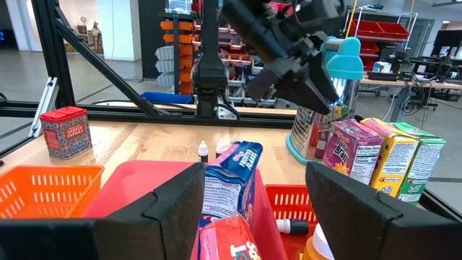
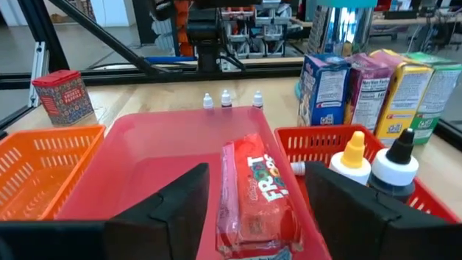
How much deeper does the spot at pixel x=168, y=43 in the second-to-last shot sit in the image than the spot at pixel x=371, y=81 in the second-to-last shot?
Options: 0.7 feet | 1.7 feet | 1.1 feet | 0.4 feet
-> 1.1 feet
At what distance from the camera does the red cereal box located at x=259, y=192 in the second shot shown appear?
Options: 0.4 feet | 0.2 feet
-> 0.4 feet
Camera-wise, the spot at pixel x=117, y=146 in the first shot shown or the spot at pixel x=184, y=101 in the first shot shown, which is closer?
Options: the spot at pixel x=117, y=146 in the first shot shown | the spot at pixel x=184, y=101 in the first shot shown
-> the spot at pixel x=117, y=146 in the first shot shown
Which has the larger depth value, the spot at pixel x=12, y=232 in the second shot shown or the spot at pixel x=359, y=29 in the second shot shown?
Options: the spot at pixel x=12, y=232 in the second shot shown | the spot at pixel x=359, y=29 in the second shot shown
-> the spot at pixel x=359, y=29 in the second shot shown
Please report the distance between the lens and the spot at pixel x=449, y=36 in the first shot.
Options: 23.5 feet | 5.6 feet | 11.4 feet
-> 11.4 feet
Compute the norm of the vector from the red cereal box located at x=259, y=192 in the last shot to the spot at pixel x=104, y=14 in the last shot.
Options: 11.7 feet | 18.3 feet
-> 18.3 feet
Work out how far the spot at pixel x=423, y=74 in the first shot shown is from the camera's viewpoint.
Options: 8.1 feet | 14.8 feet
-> 8.1 feet
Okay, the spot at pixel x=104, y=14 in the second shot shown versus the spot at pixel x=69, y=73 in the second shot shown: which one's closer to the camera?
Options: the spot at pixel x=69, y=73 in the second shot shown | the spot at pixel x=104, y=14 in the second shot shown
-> the spot at pixel x=69, y=73 in the second shot shown
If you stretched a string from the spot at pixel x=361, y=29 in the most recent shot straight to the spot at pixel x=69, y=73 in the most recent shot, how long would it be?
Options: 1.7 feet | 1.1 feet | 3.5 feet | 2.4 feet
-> 1.7 feet
